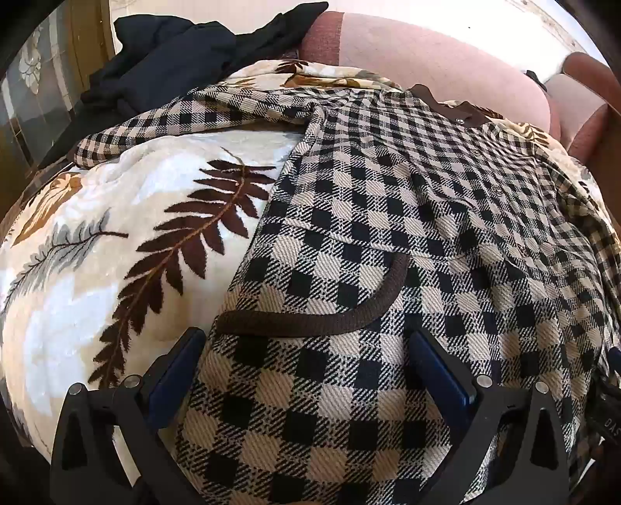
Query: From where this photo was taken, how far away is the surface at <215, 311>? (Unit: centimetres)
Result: 12
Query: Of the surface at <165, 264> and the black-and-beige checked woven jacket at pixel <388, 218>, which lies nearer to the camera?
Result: surface at <165, 264>
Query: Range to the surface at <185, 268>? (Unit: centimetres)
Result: 12
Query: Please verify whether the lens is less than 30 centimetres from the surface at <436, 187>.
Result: yep
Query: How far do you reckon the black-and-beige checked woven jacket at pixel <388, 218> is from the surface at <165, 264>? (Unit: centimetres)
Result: 14
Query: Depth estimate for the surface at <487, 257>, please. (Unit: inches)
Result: 5
